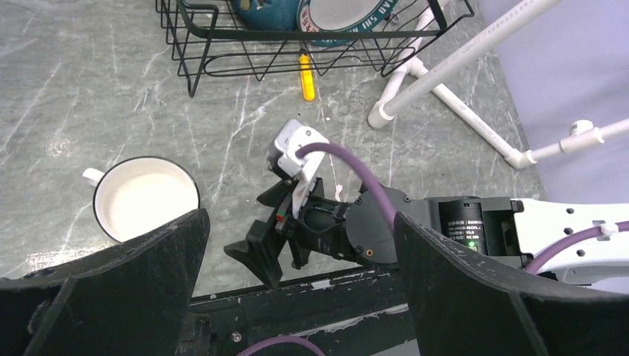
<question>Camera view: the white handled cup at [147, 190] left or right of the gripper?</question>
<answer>The white handled cup at [147, 190]? left.</answer>
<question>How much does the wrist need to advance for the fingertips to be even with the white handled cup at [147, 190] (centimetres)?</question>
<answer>Roughly 14.0 cm.</answer>
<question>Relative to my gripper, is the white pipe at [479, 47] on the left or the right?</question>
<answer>Pretty sure it's right.</answer>
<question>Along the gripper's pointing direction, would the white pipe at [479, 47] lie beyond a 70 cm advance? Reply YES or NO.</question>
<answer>NO</answer>
